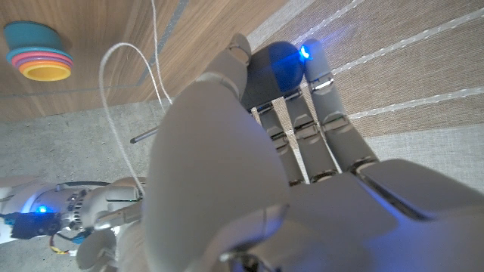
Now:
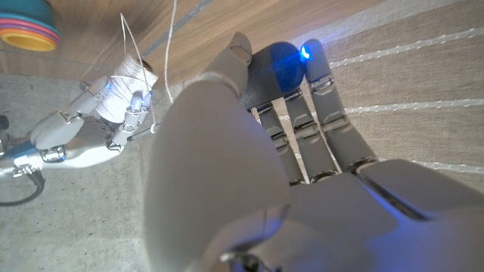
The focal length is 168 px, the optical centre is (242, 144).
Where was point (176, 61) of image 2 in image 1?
[183, 59]
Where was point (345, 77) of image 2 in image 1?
[375, 11]
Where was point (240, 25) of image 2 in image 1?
out of view
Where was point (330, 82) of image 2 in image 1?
moved
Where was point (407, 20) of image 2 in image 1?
out of view
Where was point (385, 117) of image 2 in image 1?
[441, 41]
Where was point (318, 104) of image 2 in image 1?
on the gripper
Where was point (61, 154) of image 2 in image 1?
moved
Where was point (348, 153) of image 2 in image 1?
on the gripper
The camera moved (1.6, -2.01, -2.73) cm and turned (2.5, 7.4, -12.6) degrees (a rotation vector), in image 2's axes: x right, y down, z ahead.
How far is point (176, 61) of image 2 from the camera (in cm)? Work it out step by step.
Same point in image 1: (183, 59)
Lens distortion: small, but non-square pixels can throw off triangulation
Depth by eye ≈ 57.4 cm
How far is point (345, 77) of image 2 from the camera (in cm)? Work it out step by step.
Same point in image 1: (375, 11)
Lens distortion: small, but non-square pixels can throw off triangulation
Depth by eye ≈ 39.8 cm
